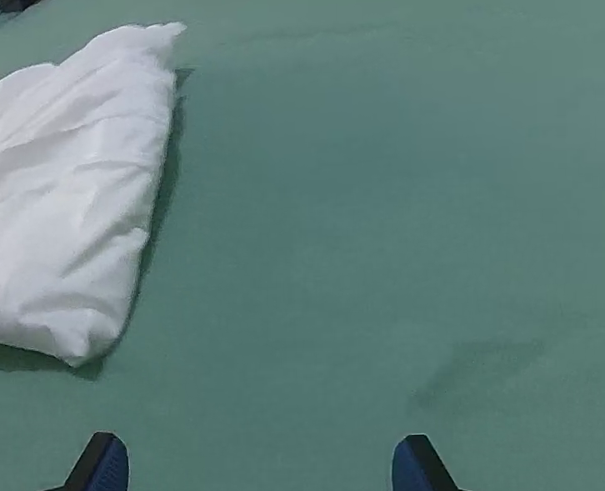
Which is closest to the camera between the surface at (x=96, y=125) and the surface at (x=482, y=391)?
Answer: The surface at (x=482, y=391).
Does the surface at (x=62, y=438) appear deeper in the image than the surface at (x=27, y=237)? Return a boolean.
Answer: False
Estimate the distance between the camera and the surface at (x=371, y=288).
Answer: 212 millimeters.
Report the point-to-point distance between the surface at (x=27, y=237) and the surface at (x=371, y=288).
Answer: 160 millimeters.
